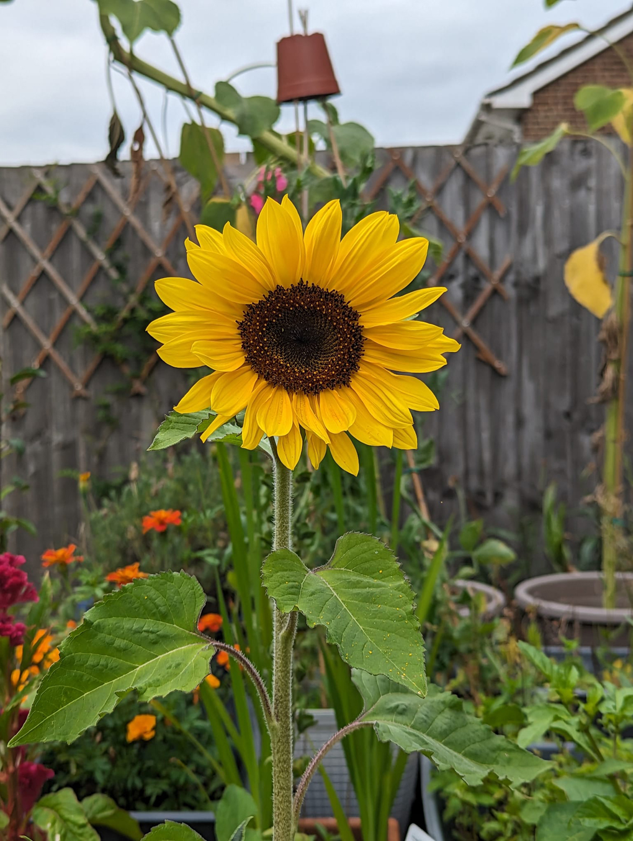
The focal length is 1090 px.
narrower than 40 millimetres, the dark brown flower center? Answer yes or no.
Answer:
No
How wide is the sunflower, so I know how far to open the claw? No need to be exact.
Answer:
162 millimetres
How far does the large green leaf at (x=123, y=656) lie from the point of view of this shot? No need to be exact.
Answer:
575 millimetres
